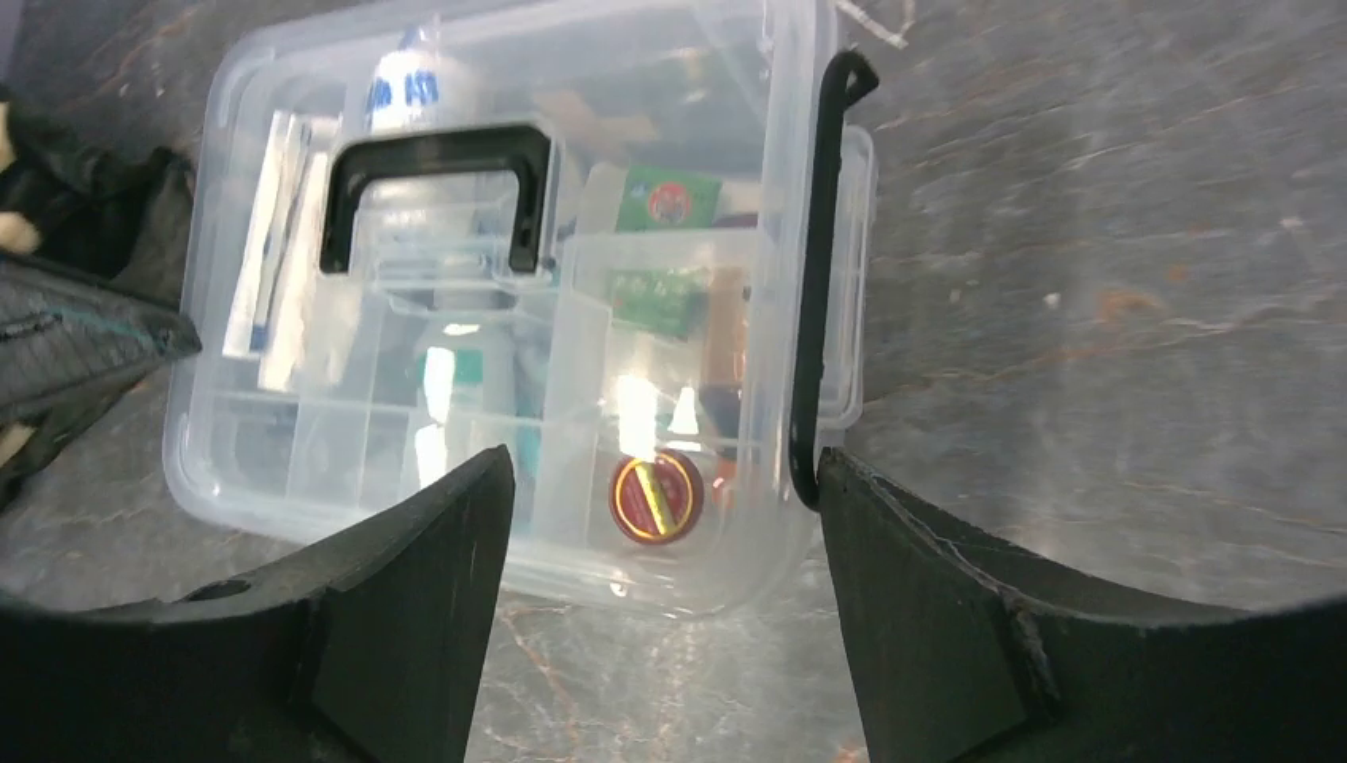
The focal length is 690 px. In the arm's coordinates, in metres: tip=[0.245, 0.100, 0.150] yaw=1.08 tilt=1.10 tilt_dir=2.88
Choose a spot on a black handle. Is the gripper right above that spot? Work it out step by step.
Black handle: at (849, 75)
Where the gripper would land: (680, 463)
Offset right in the picture ≈ 0.041 m
Offset up in the picture ≈ 0.088 m
Picture right, in the arm's axes = (cos(yaw), sin(yaw)) = (cos(1.08), sin(1.08)) = (0.471, 0.882)
Picture up, in the arm's axes = (-sin(yaw), cos(yaw)) = (-0.882, 0.471)
Move = offset right · picture right + offset up · picture up = 0.041 · (0.471, 0.882) + 0.088 · (-0.882, 0.471) = (-0.058, 0.078) m
Goal = tip + move = (0.245, 0.100) + (-0.058, 0.078) = (0.187, 0.178) m
Distance to move = √((-0.058)² + 0.078²) = 0.097 m
Lined up (within 0.02 m)? 0.097 ≥ 0.02, so no
